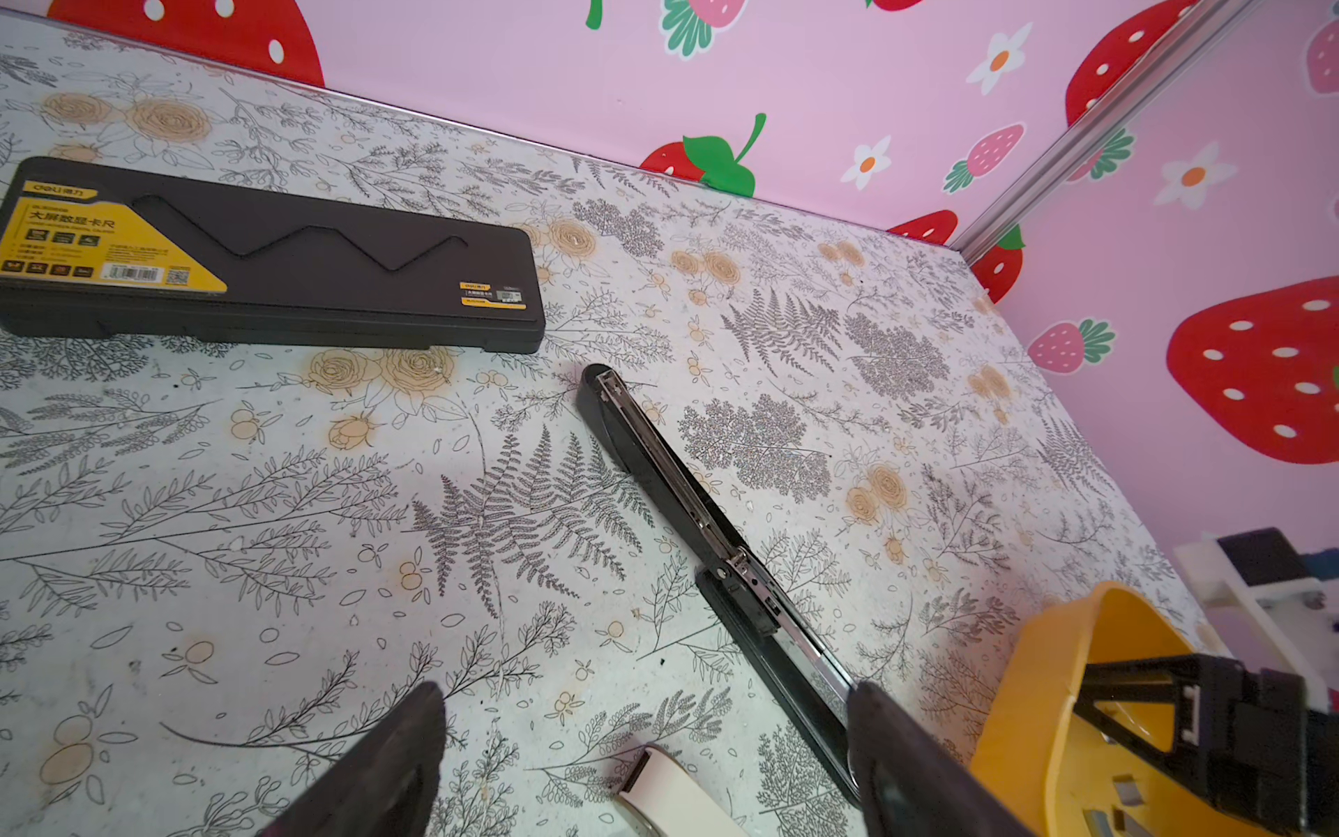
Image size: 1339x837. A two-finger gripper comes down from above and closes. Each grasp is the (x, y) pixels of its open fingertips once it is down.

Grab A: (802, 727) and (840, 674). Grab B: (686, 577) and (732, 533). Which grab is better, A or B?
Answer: B

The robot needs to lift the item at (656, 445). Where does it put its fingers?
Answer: [[623, 511], [721, 500]]

